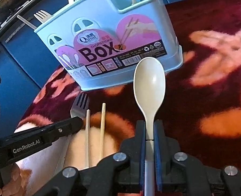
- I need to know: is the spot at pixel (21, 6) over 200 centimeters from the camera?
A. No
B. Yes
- A
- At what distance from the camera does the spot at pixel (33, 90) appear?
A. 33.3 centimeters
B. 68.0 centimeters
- B
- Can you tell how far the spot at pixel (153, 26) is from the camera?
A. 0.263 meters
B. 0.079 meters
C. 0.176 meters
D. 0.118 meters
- C
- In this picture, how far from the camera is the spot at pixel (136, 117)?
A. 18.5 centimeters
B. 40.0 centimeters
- A
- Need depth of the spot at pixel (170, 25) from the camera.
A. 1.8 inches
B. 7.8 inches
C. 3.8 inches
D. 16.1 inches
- B
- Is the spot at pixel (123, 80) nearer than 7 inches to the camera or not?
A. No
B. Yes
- A
